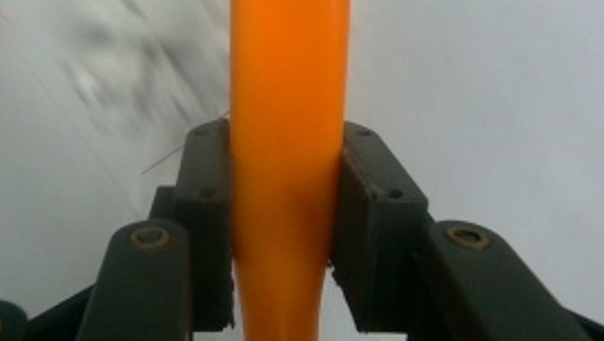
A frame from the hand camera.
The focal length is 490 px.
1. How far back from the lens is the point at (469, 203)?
The depth is 22.0 cm.
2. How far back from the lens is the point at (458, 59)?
The depth is 22.8 cm.
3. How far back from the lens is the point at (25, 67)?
The depth is 20.5 cm.
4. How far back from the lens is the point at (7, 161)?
The depth is 20.0 cm.
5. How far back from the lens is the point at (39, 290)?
The depth is 19.5 cm.
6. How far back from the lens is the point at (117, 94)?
The depth is 20.8 cm.
